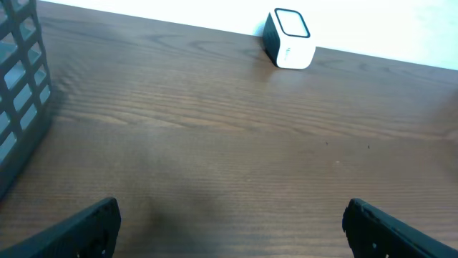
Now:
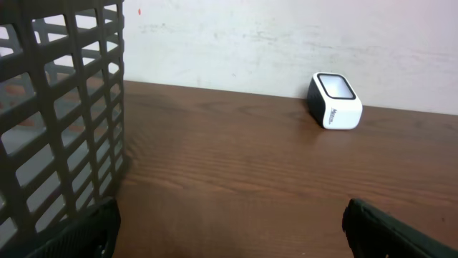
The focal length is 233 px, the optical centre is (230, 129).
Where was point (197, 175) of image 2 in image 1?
[144, 111]
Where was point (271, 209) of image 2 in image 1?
[221, 142]
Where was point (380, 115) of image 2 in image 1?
[331, 57]
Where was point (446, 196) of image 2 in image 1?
[374, 129]
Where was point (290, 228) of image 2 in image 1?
[238, 159]
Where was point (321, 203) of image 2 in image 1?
[269, 136]
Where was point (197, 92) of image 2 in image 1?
[143, 22]
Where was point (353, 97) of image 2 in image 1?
[308, 36]
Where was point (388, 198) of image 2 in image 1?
[328, 131]
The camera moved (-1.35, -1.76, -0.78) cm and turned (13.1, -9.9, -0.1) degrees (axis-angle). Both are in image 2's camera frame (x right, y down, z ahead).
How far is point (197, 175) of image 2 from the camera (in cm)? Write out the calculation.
Match in image 1: (144, 111)
Lens distortion: small
With the camera's turn undone = (144, 111) rotated by (-13.1, 9.9, 0.1) degrees = (187, 164)
Shift in y = 164 − 175 = -11 px
Pixels from centre = 164 − 129 = 35 px
Depth = (focal length × move down − pixels from centre × move ahead) ÷ shift = (233 × (-1.76) − 35 × (-0.78)) ÷ (-11) = (-410.08 − (-27.3)) ÷ (-11) = -382.78 ÷ (-11) = 34.8 cm
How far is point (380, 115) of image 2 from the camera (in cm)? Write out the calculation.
Match in image 1: (331, 57)
Lens distortion: small
With the camera's turn undone = (331, 57) rotated by (-13.1, 9.9, 0.1) degrees = (377, 109)
Shift in y = 109 − 115 = -6 px, too small to triangulate
Depth ≈ 59.9 cm
